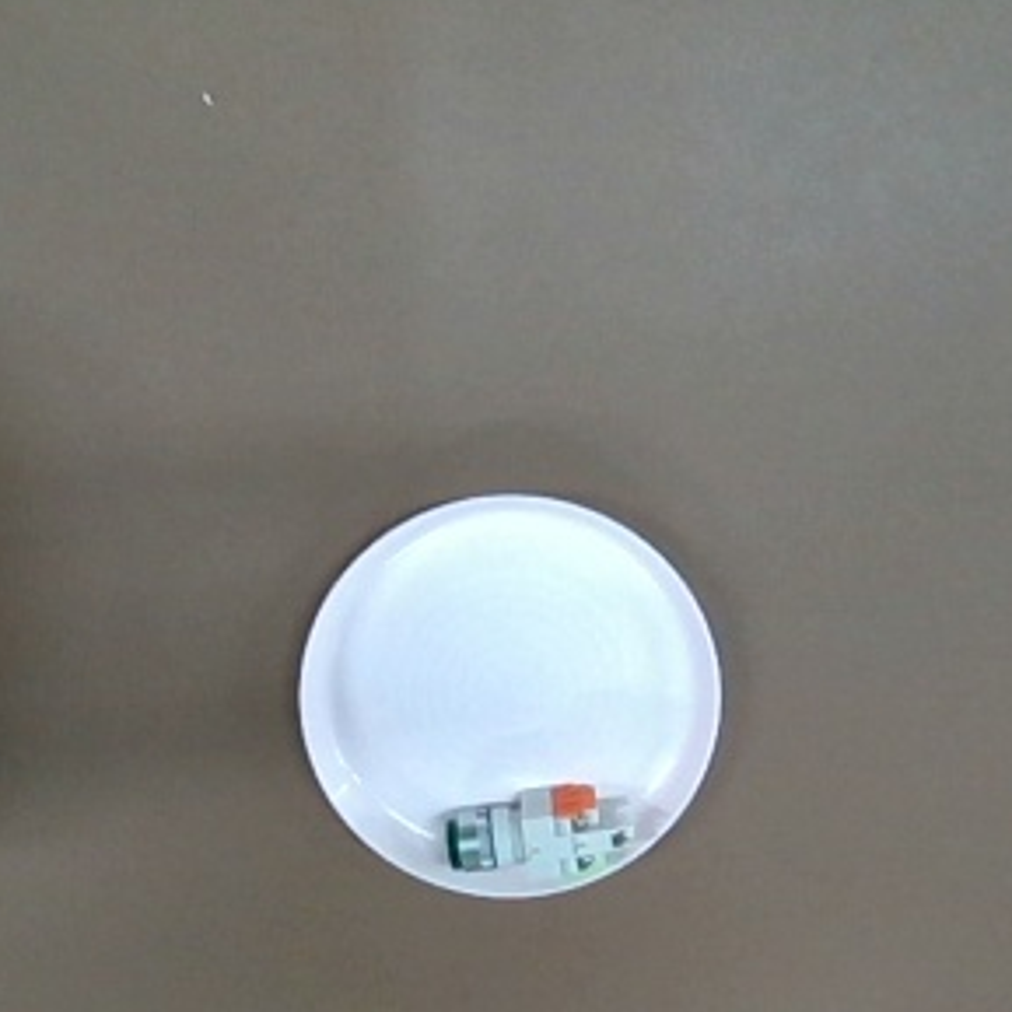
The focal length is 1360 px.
To fit around the plate at (x=513, y=642), the fingers should spread 18 cm.
Relative to the camera, the plate at (x=513, y=642) sits at a depth of 61 cm.
